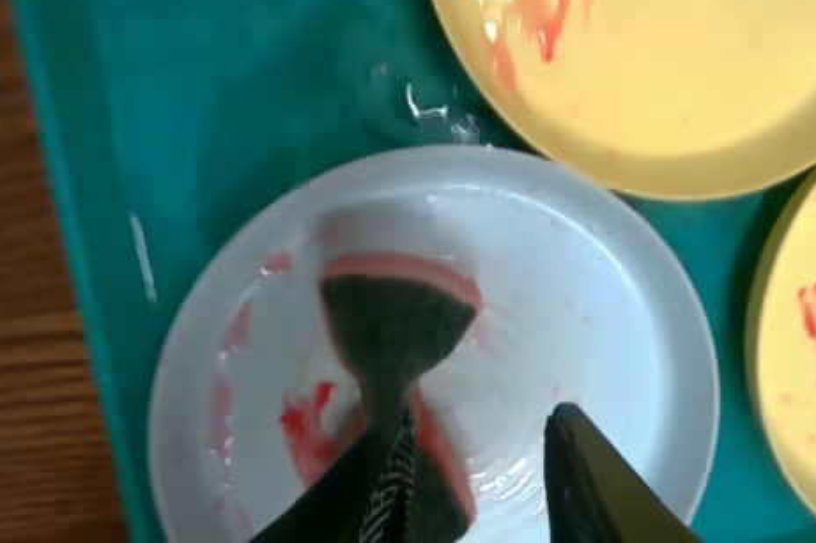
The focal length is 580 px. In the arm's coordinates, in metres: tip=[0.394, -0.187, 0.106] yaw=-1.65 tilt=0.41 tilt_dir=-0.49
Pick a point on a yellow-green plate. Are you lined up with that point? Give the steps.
Yellow-green plate: at (685, 39)
Going straight down, the gripper lands at: (433, 319)
Error right in the image ≈ 0.091 m
Error up in the image ≈ 0.091 m
Image right, in the arm's axes = (cos(yaw), sin(yaw)) = (cos(-1.65), sin(-1.65)) = (-0.079, -0.997)
Image up, in the arm's axes = (-sin(yaw), cos(yaw)) = (0.997, -0.079)
Move = error right × image right + error up × image up = 0.091 × (-0.079, -0.997) + 0.091 × (0.997, -0.079) = (0.084, -0.098) m
New position = tip + move = (0.394, -0.187) + (0.084, -0.098) = (0.478, -0.285) m
Length of the move = √(0.084² + (-0.098)²) = 0.129 m
Lined up (within 0.02 m)? 0.129 ≥ 0.02, so no
